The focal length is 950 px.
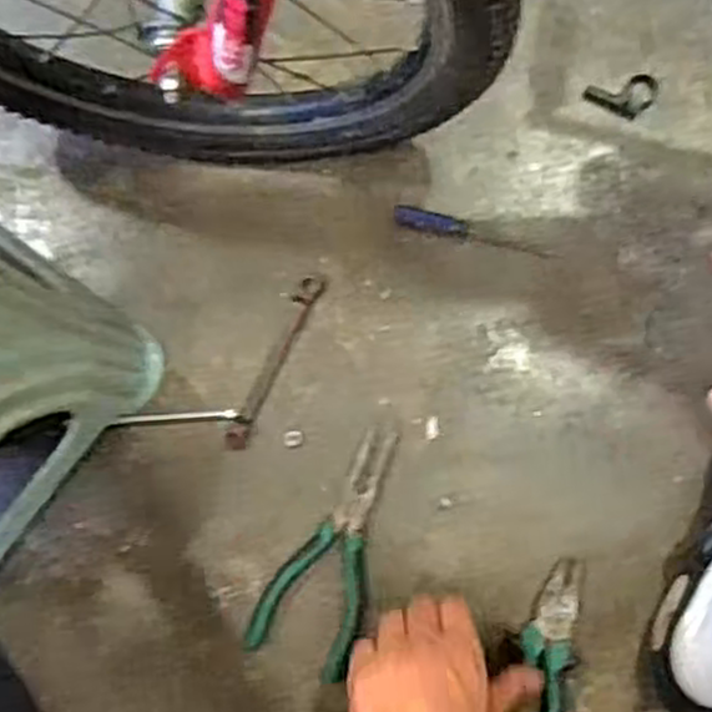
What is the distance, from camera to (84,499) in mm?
727

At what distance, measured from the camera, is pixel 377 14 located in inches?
29.90

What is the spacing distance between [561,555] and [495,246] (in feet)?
0.800

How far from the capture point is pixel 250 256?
0.742 m

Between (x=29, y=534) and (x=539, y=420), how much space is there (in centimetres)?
38.8

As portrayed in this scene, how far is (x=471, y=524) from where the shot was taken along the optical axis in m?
0.706

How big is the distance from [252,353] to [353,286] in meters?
0.092

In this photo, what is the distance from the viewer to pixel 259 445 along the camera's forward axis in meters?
0.726

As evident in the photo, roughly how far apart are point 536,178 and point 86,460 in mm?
406

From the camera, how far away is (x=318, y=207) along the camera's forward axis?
740 millimetres

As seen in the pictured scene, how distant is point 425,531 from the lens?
70.8 centimetres

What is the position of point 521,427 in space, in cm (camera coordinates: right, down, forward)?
(12.8, 5.5, 71.9)

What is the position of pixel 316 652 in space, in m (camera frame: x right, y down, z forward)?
(-0.029, 0.221, 0.701)

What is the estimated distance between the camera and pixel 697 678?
2.028ft

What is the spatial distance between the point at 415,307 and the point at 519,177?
131 millimetres

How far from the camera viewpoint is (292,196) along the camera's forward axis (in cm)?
74.1

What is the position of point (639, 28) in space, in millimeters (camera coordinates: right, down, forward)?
(221, -255, 741)

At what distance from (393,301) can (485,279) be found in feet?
0.242
